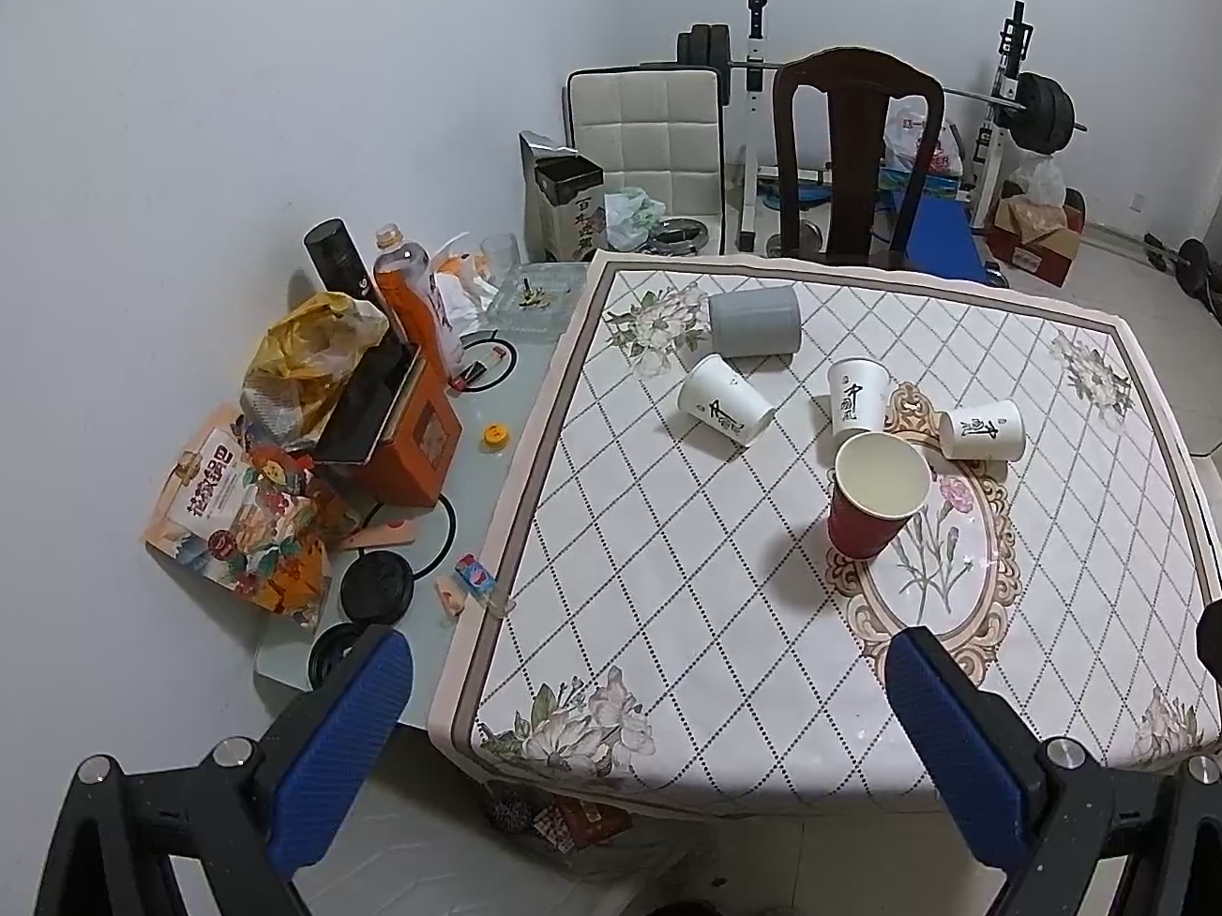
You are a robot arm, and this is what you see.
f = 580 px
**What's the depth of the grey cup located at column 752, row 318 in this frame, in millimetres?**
657 mm.

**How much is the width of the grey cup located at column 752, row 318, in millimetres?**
108 mm.

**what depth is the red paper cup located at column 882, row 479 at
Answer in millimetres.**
472 mm.

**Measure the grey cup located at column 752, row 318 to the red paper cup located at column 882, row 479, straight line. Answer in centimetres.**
27.3 cm.

